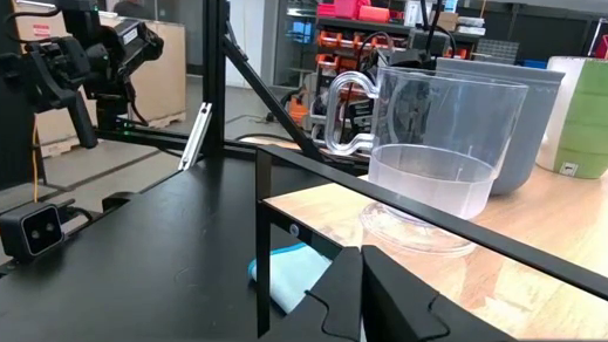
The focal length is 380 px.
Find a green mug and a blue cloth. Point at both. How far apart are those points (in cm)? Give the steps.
Green mug: at (607, 89), depth ~ 30.8 cm
Blue cloth: at (300, 265), depth ~ 40.0 cm
Difference across the image ~ 30.3 cm
Depth difference = 40.0 - 30.8 = 9.2 cm
Straight-line distance = sqrt(difference across the image**2 + depth difference**2) = sqrt(30.3**2 + 9.2**2) = 31.7 cm
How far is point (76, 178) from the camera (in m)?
2.624
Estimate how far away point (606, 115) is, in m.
0.314
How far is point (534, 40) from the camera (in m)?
3.525
